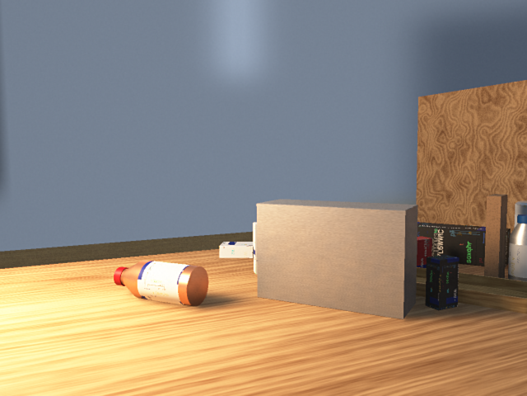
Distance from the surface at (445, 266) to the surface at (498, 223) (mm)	197
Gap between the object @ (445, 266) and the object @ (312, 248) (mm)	15
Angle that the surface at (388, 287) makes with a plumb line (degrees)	0
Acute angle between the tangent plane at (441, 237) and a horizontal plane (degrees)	90
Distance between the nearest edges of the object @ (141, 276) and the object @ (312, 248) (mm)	76
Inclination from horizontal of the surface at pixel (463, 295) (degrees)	90
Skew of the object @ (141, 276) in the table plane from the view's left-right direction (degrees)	26
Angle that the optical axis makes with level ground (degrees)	5
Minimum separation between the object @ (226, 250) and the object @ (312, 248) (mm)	225
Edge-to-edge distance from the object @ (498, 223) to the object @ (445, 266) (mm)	157
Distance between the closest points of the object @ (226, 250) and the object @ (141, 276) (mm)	279
